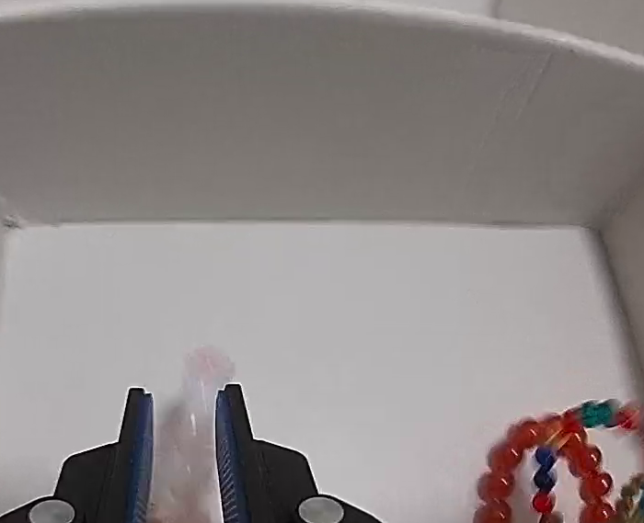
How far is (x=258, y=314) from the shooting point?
24.4 centimetres

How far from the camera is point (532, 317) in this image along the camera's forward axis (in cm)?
27.4

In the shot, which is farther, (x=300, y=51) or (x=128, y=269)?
(x=128, y=269)

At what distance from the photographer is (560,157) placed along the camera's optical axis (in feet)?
0.83

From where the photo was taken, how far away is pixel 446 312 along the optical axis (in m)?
0.26

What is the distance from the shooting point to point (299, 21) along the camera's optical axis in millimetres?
175

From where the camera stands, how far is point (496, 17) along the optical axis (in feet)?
1.35

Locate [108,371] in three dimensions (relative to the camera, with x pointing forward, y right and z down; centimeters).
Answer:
(21.6, -8.6, 4.6)

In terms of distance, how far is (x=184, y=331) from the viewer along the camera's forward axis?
0.23 metres

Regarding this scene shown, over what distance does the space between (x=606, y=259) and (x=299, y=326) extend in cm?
19.3

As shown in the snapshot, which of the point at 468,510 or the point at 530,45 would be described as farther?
the point at 468,510

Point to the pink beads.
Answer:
(196, 450)

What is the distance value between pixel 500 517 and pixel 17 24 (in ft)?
0.85

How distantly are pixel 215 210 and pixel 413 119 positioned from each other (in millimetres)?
98

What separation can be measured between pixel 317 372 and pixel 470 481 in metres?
0.08

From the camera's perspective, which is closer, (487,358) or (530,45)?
(530,45)

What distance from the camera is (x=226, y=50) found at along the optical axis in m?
0.18

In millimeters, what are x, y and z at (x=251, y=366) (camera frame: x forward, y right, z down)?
(231, -29, 43)
